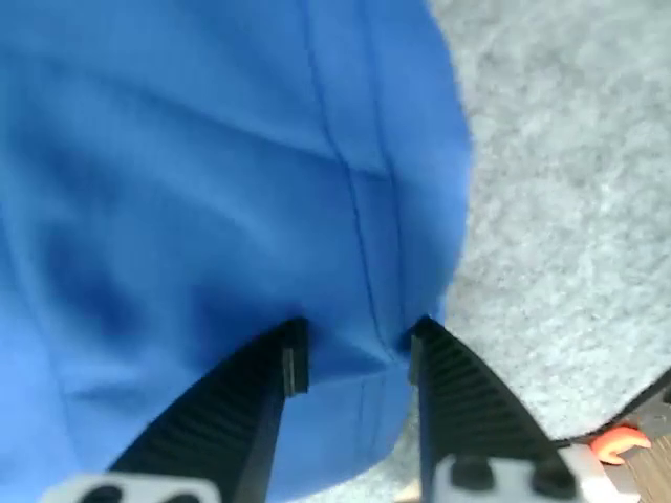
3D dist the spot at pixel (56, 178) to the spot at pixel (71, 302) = 2.8 cm
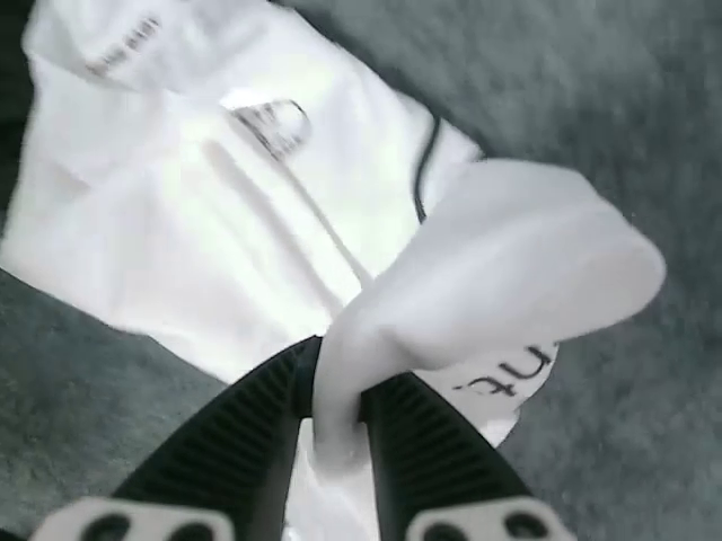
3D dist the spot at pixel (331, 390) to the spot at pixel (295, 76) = 11.3 cm
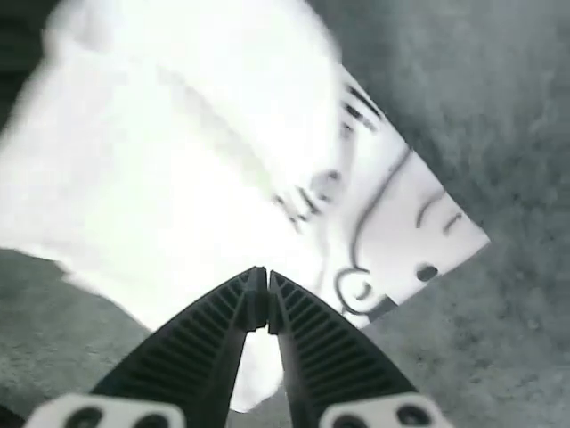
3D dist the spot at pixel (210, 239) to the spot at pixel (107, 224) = 4.8 cm
